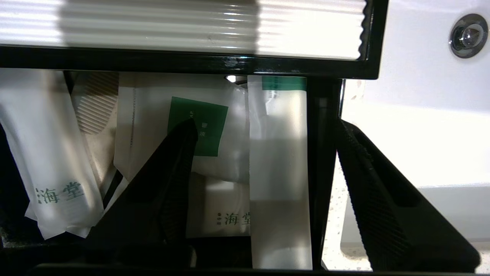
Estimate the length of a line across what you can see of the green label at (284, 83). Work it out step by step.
Actual size ≈ 2.0 cm
Endpoints: (262, 83), (306, 83)
Size in pixels = 306 - 262 = 44 px
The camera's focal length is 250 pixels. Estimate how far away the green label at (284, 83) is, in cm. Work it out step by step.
Distance from the camera = focal length × actual size / size in pixels = 250 × 2.0 / 44 = 11.4 cm
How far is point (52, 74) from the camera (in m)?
0.120
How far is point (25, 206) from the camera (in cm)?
14.9
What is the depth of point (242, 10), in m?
0.093
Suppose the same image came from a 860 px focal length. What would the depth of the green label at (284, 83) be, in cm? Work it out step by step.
Distance from the camera = focal length × actual size / size in pixels = 860 × 2.0 / 44 = 39.1 cm
